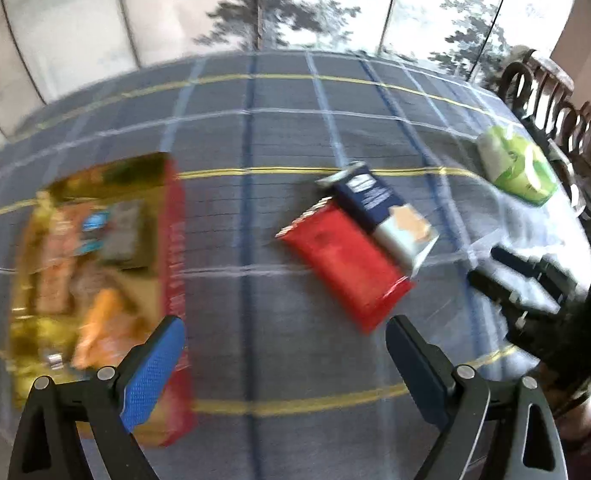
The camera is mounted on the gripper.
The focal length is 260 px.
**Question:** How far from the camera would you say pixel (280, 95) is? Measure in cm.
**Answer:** 33.4

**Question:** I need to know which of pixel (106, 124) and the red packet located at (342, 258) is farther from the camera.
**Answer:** pixel (106, 124)

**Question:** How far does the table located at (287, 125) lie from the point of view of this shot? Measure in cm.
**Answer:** 29.9

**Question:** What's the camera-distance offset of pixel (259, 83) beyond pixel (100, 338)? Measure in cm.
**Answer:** 20.6

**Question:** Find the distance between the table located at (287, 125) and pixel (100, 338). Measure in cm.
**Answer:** 29.5

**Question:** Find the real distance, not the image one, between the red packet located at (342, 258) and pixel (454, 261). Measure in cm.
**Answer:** 12.3

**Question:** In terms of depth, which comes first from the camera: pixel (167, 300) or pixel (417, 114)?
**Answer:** pixel (167, 300)

